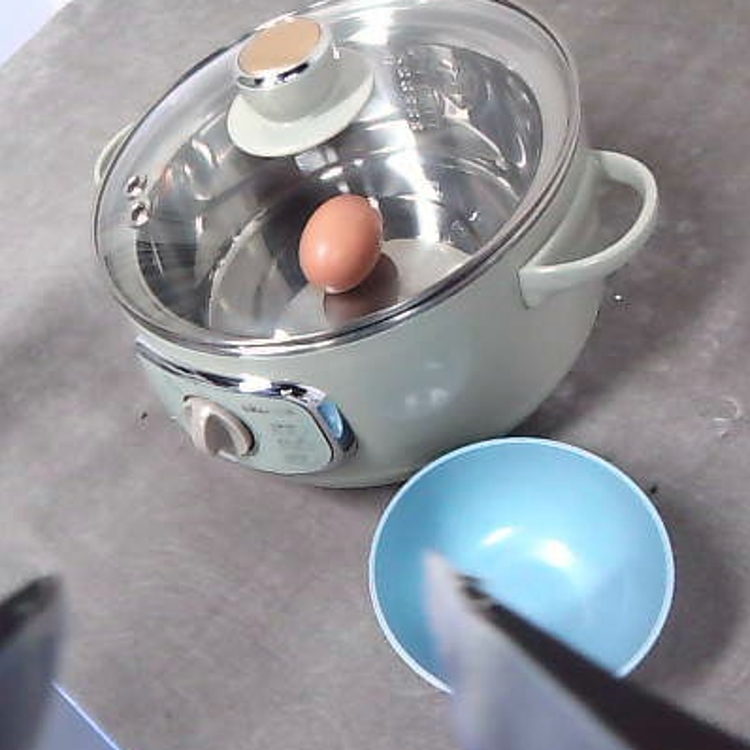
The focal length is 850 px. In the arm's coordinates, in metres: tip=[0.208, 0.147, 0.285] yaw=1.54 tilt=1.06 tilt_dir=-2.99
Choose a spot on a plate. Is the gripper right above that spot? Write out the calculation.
Plate: pixel (522, 553)
Going straight down, the gripper lands: below the picture
Offset right in the picture ≈ 0.052 m
Offset up in the picture ≈ 0.139 m
Picture right, in the arm's axes = (cos(yaw), sin(yaw)) = (cos(1.54), sin(1.54)) = (0.031, 1.000)
Picture up, in the arm's axes = (-sin(yaw), cos(yaw)) = (-1.000, 0.031)
Move = offset right × picture right + offset up × picture up = 0.052 × (0.031, 1.000) + 0.139 × (-1.000, 0.031) = (-0.137, 0.056) m
Goal = tip + move = (0.208, 0.147) + (-0.137, 0.056) = (0.071, 0.203) m
Distance to move = √((-0.137)² + 0.056²) = 0.148 m
Lined up (within 0.02 m)? 0.148 ≥ 0.02, so no
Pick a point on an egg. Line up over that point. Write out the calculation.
Egg: pixel (342, 240)
Going straight down, the gripper lands: below the picture
Offset right in the picture ≈ -0.008 m
Offset up in the picture ≈ 0.293 m
Picture right, in the arm's axes = (cos(yaw), sin(yaw)) = (cos(1.54), sin(1.54)) = (0.031, 1.000)
Picture up, in the arm's axes = (-sin(yaw), cos(yaw)) = (-1.000, 0.031)
Move = offset right × picture right + offset up × picture up = -0.008 × (0.031, 1.000) + 0.293 × (-1.000, 0.031) = (-0.293, 0.001) m
Goal = tip + move = (0.208, 0.147) + (-0.293, 0.001) = (-0.085, 0.148) m
Distance to move = √((-0.293)² + 0.001²) = 0.293 m
Already lined up (within 0.02 m)? 0.293 ≥ 0.02, so no
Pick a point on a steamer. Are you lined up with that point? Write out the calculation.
Steamer: pixel (426, 387)
Going straight down, the gripper lands: below the picture
Offset right in the picture ≈ 0.023 m
Offset up in the picture ≈ 0.182 m
Picture right, in the arm's axes = (cos(yaw), sin(yaw)) = (cos(1.54), sin(1.54)) = (0.031, 1.000)
Picture up, in the arm's axes = (-sin(yaw), cos(yaw)) = (-1.000, 0.031)
Move = offset right × picture right + offset up × picture up = 0.023 × (0.031, 1.000) + 0.182 × (-1.000, 0.031) = (-0.181, 0.029) m
Goal = tip + move = (0.208, 0.147) + (-0.181, 0.029) = (0.027, 0.176) m
Distance to move = √((-0.181)² + 0.029²) = 0.183 m
Lined up (within 0.02 m)? 0.183 ≥ 0.02, so no
